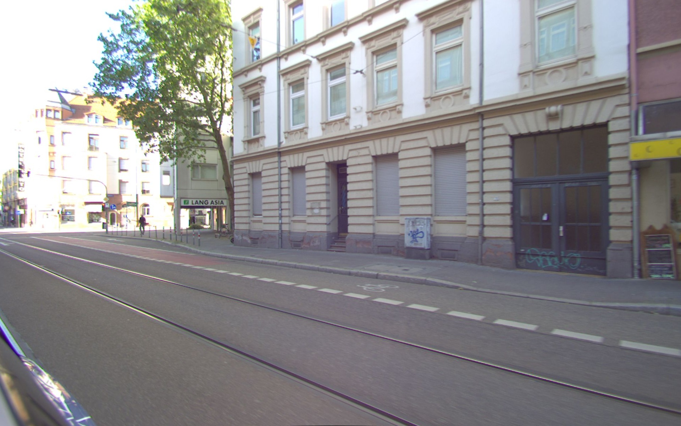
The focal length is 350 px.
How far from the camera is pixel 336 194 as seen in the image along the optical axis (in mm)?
14489

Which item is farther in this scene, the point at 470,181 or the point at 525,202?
the point at 470,181

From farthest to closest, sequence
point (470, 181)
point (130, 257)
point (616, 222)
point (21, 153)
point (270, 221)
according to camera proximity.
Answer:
1. point (21, 153)
2. point (270, 221)
3. point (130, 257)
4. point (470, 181)
5. point (616, 222)

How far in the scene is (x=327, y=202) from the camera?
14131 mm

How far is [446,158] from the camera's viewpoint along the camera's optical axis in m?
11.1

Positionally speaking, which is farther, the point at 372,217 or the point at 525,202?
the point at 372,217

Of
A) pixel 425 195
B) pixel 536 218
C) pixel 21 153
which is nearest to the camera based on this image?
pixel 536 218

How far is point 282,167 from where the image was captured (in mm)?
15837

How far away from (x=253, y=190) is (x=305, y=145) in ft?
14.5

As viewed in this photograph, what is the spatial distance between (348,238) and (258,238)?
5.42 metres

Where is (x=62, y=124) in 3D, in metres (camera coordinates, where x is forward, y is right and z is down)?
(53.41, -41.23, -12.74)

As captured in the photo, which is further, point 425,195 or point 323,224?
point 323,224

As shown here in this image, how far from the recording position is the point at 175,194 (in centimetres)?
3483

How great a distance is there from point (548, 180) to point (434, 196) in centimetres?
315

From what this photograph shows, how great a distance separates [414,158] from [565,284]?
221 inches

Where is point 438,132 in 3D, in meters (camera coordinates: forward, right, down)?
(11.03, 3.21, -2.39)

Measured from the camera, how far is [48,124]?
172 feet

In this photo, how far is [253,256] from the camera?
44.2ft

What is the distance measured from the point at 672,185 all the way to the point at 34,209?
71.4m

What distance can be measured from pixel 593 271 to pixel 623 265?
0.70 m

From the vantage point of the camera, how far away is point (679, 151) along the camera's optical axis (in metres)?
6.32

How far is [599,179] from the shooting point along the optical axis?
8.50m

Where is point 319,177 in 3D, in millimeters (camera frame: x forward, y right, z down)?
(14410, -652, -1363)
